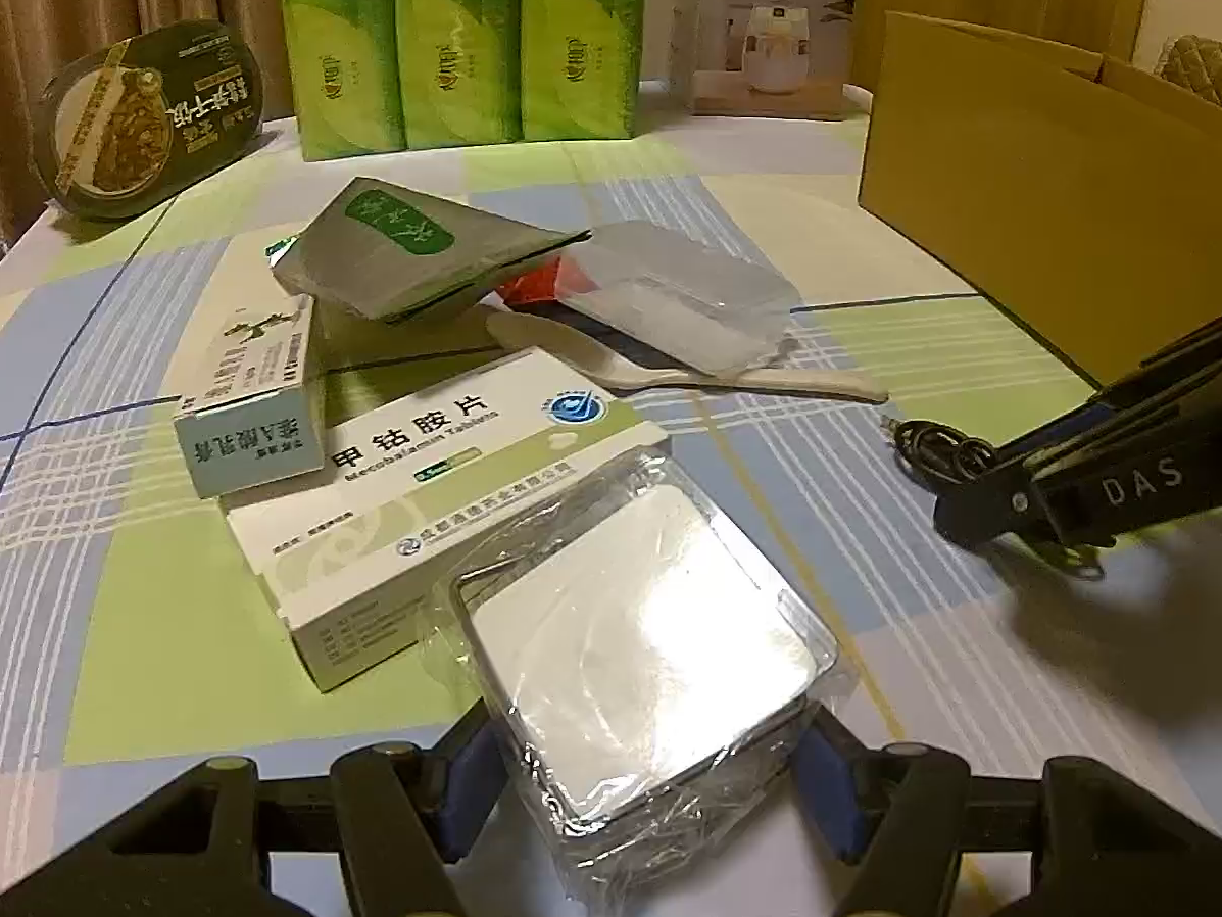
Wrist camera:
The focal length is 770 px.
Query: What's nearer the camera in this picture, the plastic-wrapped silver packet or the white appliance box @ 771,13?
Result: the plastic-wrapped silver packet
Query: How wide is the plastic-wrapped silver packet, so I know how far to open the claw? Report lengths in mm. No need to be exact. Write numbers in words.
Result: sixty-one millimetres
Query: Which of these two is further from the camera: the smaller carton, the instant-noodle bowl?
Result: the instant-noodle bowl
Query: From this vantage point, how far off is the white medicine box @ 444,493? Report lengths in mm. No need to be exact. Write numbers in words.
Result: two hundred millimetres
